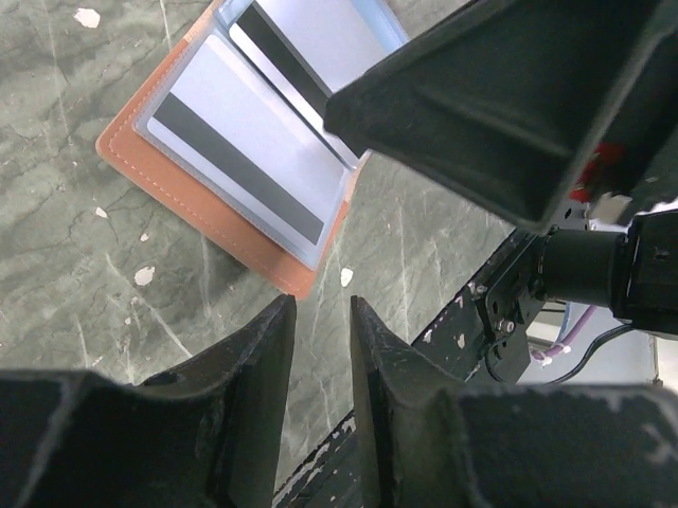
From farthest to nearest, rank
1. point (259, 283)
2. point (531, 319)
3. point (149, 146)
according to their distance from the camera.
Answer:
point (531, 319), point (259, 283), point (149, 146)

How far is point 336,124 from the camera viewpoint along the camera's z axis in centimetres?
13.9

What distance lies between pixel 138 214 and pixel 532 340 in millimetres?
367

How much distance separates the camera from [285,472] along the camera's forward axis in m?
0.22

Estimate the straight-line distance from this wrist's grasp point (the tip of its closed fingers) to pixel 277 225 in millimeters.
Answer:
54

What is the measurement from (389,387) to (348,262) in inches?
6.53

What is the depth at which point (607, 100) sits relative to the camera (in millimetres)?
95

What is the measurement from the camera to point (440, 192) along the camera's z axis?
281 millimetres

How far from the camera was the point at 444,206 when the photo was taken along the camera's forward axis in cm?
28.5

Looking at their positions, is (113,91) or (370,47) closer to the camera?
(113,91)

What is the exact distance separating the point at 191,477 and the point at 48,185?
13.0cm

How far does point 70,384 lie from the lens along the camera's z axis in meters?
0.03

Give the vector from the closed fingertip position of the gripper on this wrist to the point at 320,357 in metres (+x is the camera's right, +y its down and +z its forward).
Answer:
(-0.011, 0.036, 0.077)

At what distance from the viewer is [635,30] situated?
8.9cm

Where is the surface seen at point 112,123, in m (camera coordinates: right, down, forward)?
(-0.081, -0.048, 0.148)

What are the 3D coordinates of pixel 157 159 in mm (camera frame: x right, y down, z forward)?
(-66, -35, 150)

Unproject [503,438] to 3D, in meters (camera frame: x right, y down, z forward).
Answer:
(0.013, 0.014, 0.031)

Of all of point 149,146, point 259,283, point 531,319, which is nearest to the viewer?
point 149,146

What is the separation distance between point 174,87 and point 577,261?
1.028 ft

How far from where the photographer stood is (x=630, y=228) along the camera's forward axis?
308 mm

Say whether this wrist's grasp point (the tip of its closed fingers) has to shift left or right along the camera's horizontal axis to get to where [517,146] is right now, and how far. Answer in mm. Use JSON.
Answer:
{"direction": "right", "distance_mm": 49}

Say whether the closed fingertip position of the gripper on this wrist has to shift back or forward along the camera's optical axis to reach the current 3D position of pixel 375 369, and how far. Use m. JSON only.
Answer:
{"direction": "back", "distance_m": 0.067}

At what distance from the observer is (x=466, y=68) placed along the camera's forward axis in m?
0.11

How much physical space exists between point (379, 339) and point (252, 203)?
96 millimetres

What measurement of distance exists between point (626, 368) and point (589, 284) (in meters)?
0.39

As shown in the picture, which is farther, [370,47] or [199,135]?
[370,47]

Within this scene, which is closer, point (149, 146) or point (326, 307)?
point (149, 146)
